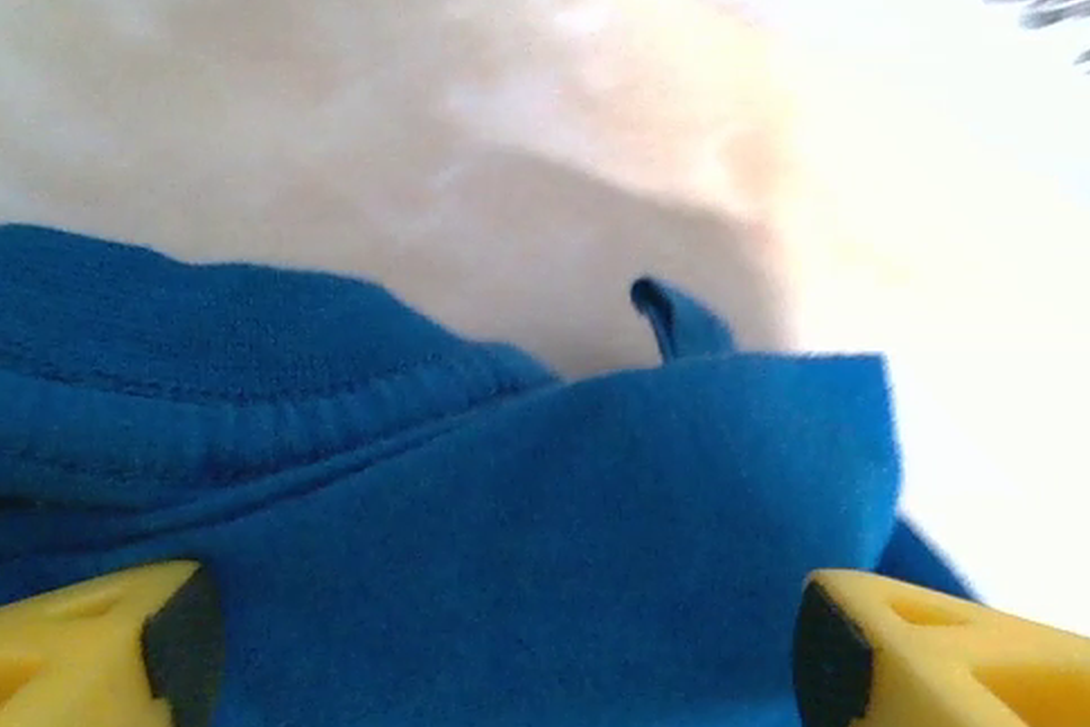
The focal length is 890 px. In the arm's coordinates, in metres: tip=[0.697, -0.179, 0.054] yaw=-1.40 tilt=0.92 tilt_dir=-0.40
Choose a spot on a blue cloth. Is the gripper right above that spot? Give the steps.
Blue cloth: at (510, 584)
Going straight down, the gripper lands at: (437, 601)
Offset right in the image ≈ 0.009 m
Offset up in the image ≈ 0.003 m
Image right, in the arm's axes = (cos(yaw), sin(yaw)) = (cos(-1.40), sin(-1.40)) = (0.170, -0.985)
Image up, in the arm's axes = (-sin(yaw), cos(yaw)) = (0.985, 0.170)
Move = offset right × image right + offset up × image up = 0.009 × (0.170, -0.985) + 0.003 × (0.985, 0.170) = (0.004, -0.008) m
Goal = tip + move = (0.697, -0.179) + (0.004, -0.008) = (0.701, -0.187) m
Distance to move = √(0.004² + (-0.008)²) = 0.009 m
Lined up (within 0.02 m)? 0.009 < 0.02, so yes
